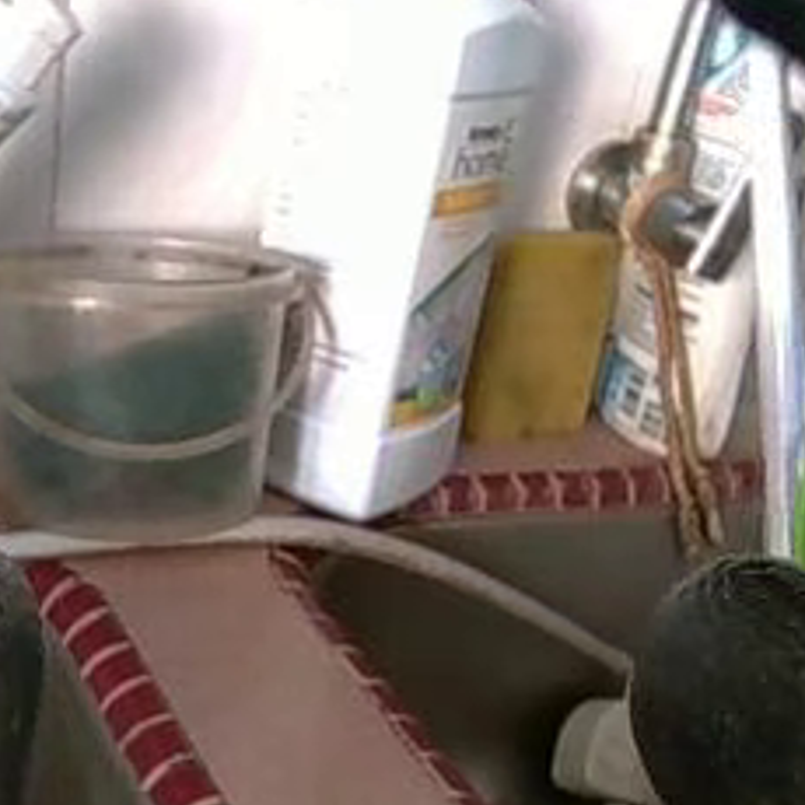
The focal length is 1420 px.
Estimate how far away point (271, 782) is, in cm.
39.4
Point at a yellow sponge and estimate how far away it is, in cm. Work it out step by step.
Position in the image: (551, 306)
Opposite edges: (520, 435), (565, 234)
Size in pixels = √((565 − 520)² + (435 − 234)²) = 206 px
Real size ≈ 9.1 cm
Distance from the camera = focal length × real size ÷ size in pixels = 1420 × 9.1 ÷ 206 = 62.7 cm
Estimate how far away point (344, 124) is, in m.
0.492
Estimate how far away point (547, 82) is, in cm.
60.2
